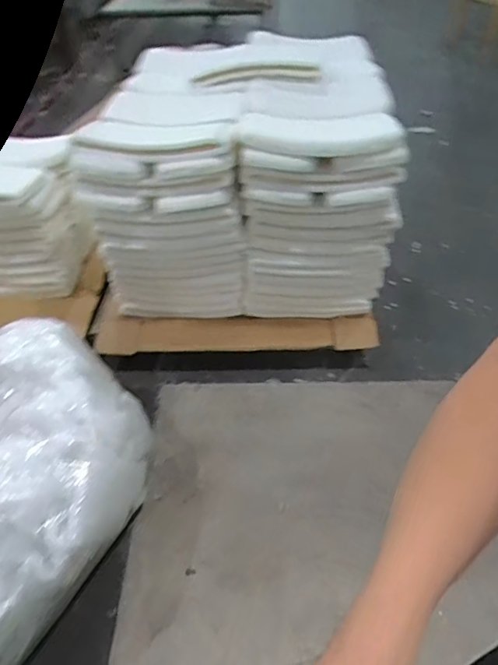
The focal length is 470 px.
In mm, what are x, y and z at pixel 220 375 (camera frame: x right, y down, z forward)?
(-101, 154, 1658)

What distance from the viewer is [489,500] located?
30.9 cm

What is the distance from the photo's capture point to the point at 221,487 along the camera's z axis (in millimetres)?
1380

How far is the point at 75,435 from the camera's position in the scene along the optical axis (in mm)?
1094

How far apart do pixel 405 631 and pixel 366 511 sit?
1.133 meters

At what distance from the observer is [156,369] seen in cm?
165.0

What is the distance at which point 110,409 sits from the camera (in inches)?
48.48

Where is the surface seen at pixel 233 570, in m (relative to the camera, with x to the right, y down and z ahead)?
(-0.041, 0.640, 1.253)

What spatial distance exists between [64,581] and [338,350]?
3.486 ft

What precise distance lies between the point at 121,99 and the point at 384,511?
4.905 feet

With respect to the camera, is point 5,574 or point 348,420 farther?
point 348,420

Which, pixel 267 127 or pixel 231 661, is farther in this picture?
pixel 267 127

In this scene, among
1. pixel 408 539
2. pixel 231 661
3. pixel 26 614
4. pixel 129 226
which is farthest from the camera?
pixel 129 226

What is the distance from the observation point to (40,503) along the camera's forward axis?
1014 millimetres

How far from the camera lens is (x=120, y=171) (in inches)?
50.40

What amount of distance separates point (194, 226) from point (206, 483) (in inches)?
30.17

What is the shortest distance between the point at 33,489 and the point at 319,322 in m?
1.048

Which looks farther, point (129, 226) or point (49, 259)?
point (49, 259)

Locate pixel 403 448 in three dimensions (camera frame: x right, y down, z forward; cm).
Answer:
(48.6, 36.3, 146.4)

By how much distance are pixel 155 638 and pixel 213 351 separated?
861 mm

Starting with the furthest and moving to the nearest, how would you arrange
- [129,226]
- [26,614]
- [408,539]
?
[129,226]
[26,614]
[408,539]

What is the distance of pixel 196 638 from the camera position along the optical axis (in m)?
1.153

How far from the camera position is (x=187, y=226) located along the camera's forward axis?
55.30 inches
